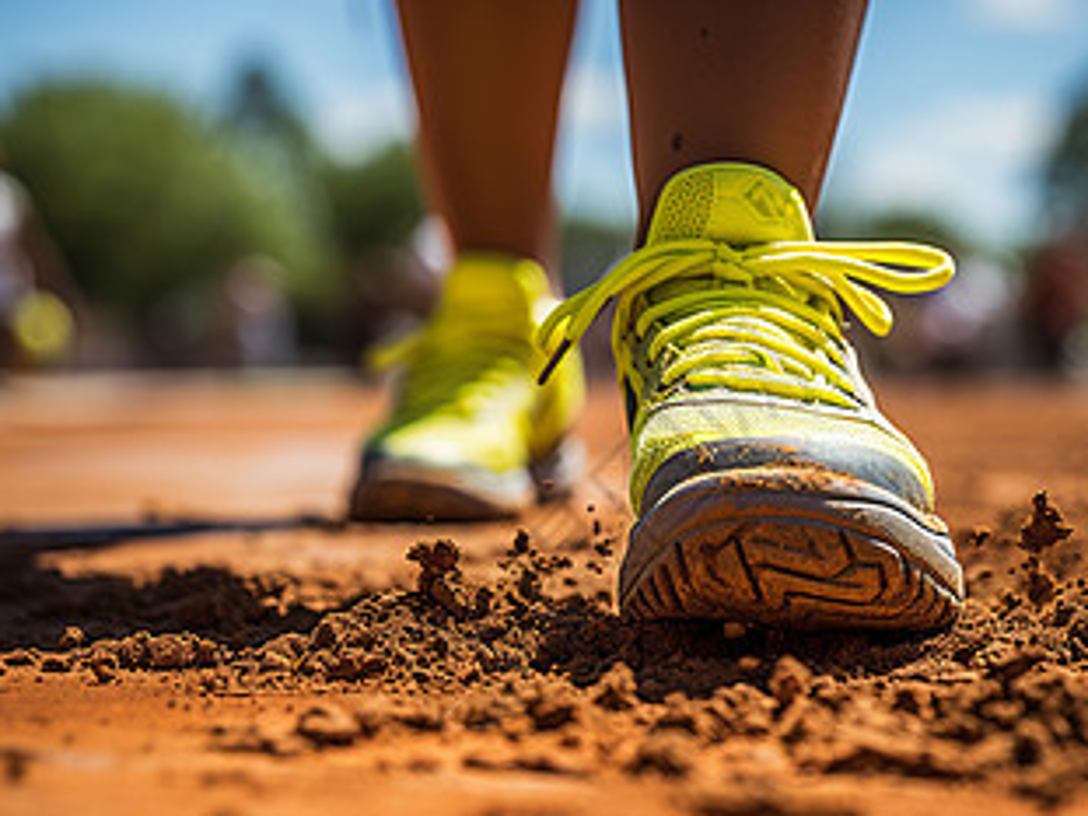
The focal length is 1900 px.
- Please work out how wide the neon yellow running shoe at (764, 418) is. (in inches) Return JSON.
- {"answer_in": 4.3}
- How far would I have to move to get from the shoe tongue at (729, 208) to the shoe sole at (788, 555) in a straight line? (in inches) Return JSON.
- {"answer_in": 5.6}
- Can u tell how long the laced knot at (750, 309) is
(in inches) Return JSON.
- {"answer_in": 5.4}
